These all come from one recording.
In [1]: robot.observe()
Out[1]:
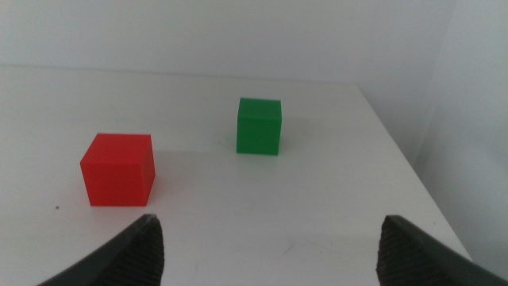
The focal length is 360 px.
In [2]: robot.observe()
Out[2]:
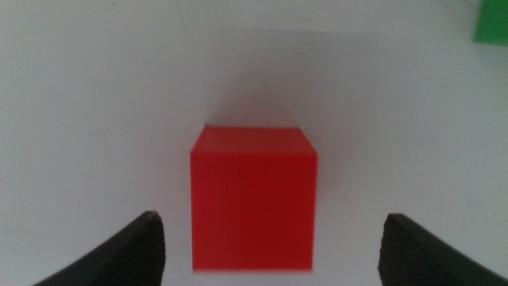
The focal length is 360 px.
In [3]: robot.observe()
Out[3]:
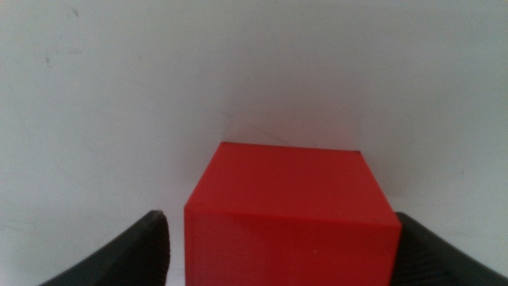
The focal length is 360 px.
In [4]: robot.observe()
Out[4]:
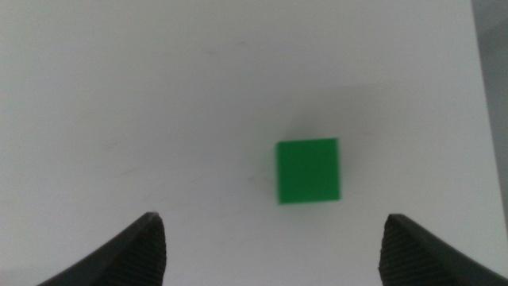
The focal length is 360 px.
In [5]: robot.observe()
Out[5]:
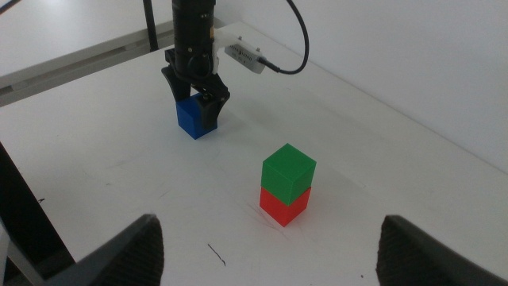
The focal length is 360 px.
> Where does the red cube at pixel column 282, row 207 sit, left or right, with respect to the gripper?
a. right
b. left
a. right
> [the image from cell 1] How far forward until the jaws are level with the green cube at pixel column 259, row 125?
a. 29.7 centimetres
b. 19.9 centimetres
a. 29.7 centimetres
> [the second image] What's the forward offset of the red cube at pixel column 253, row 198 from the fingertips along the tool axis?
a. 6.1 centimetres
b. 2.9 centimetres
b. 2.9 centimetres
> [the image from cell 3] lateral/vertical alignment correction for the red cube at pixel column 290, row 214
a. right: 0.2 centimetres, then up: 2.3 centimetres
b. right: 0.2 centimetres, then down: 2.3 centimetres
a. right: 0.2 centimetres, then up: 2.3 centimetres
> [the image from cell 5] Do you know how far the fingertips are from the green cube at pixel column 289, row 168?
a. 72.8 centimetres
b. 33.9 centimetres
b. 33.9 centimetres
